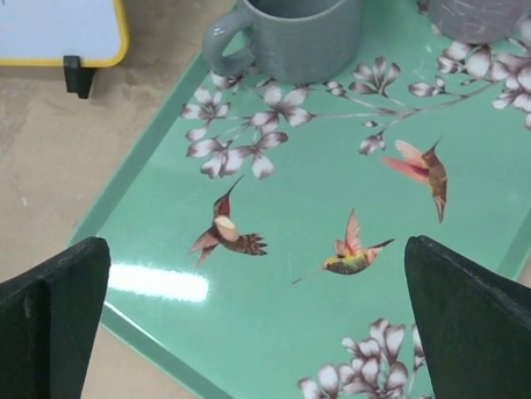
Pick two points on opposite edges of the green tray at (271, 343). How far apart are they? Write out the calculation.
Actual size ≈ 30.7 cm
Edge pixels: (183, 77), (523, 264)
Size in the image = √((523 − 183)² + (264 − 77)²) = 388 px
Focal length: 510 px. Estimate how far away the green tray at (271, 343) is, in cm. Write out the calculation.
Depth = focal length × actual size ÷ size in the image = 510 × 30.7 ÷ 388 = 40.4 cm
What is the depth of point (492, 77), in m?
0.413
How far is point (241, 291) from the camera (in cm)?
39.6
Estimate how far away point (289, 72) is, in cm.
41.1
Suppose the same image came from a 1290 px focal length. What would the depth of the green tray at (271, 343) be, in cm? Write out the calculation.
Depth = focal length × actual size ÷ size in the image = 1290 × 30.7 ÷ 388 = 102.1 cm
